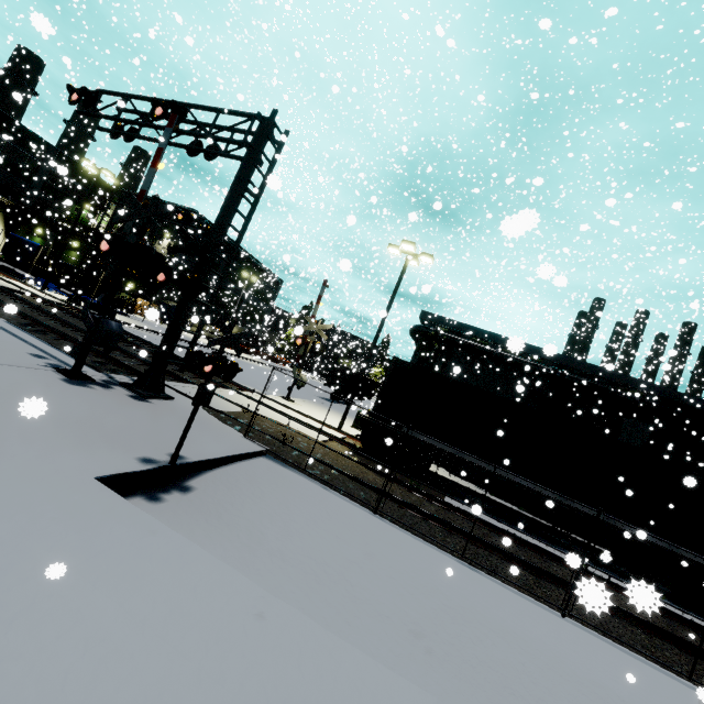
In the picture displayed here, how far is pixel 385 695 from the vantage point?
10.8 feet

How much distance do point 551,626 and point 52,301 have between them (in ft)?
87.5

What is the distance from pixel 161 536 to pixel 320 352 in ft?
53.3

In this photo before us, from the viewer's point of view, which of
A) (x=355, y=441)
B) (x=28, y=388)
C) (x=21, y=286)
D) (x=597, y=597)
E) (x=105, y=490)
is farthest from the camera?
(x=21, y=286)

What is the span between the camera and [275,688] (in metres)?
2.93

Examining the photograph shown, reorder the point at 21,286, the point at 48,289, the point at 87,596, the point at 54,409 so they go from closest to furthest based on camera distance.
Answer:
the point at 87,596, the point at 54,409, the point at 21,286, the point at 48,289

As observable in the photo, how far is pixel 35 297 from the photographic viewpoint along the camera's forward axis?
2080 centimetres

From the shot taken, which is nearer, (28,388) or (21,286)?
(28,388)

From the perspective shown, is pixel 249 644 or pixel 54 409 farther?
pixel 54 409

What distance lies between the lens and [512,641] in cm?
542

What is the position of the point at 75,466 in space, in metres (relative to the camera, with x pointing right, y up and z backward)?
(-3.90, -1.62, -4.96)

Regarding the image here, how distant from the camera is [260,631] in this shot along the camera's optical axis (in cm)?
345

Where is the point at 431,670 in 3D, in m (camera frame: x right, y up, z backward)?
(1.02, -4.06, -4.49)

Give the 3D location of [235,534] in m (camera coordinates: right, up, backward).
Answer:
(-1.87, -2.93, -5.66)

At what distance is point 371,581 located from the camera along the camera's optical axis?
569 centimetres

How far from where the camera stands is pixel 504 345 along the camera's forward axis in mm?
29469

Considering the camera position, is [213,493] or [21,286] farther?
[21,286]

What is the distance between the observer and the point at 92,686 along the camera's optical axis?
2416 millimetres

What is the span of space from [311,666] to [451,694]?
7.28ft

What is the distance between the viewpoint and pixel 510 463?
41.1ft

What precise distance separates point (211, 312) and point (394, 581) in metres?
54.3

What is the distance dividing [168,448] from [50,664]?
475 cm

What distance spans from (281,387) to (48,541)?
82.0ft
